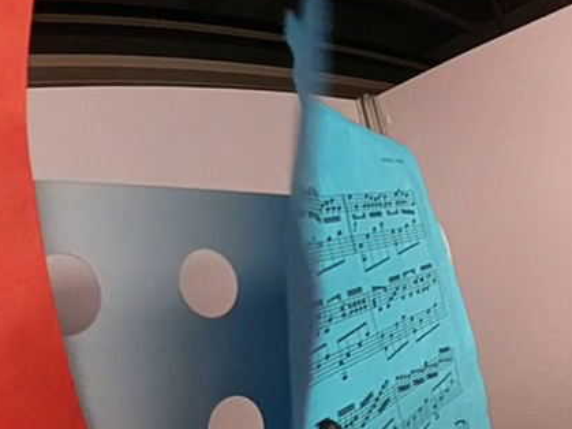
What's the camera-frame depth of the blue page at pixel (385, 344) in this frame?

~0.6 feet.

